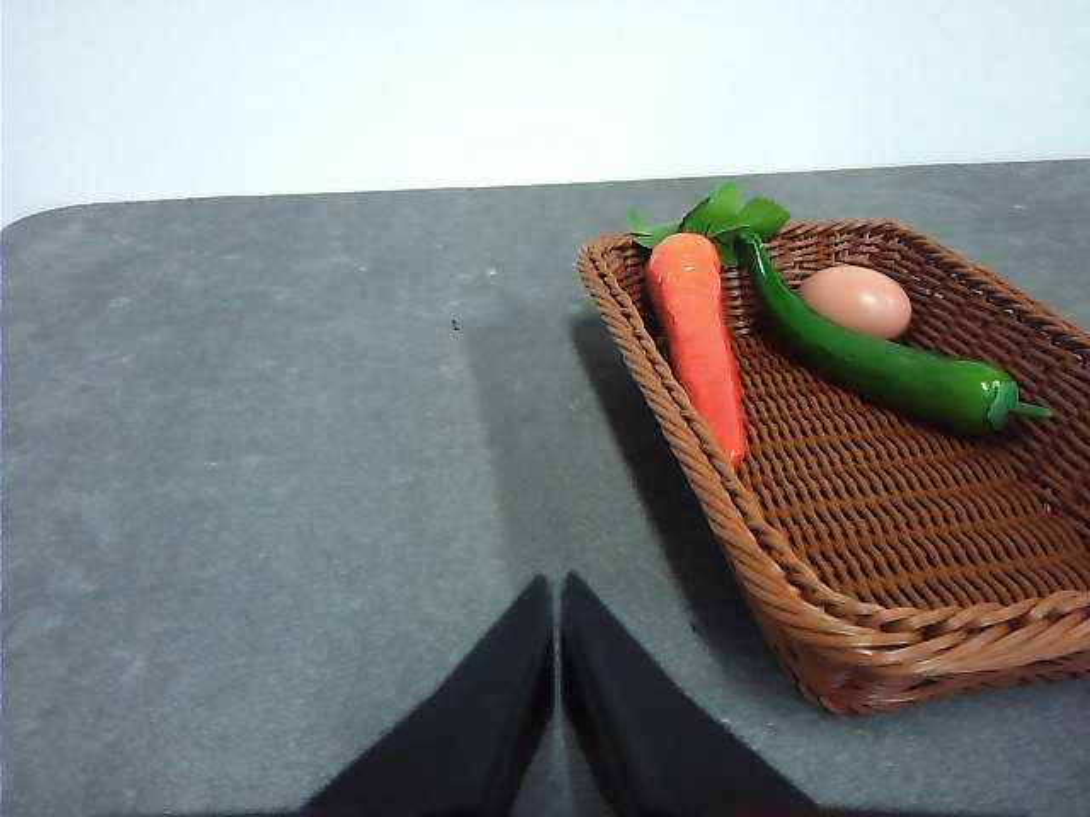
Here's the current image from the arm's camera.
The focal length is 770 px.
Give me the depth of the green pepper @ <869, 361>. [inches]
14.5 in, roughly.

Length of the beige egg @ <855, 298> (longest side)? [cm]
I'd say 5.7 cm.

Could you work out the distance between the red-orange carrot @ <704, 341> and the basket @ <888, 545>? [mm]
Close to 118 mm.

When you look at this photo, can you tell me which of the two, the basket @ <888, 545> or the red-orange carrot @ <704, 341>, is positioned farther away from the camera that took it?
I think the red-orange carrot.

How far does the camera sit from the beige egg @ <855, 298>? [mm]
The beige egg @ <855, 298> sits about 406 mm away.

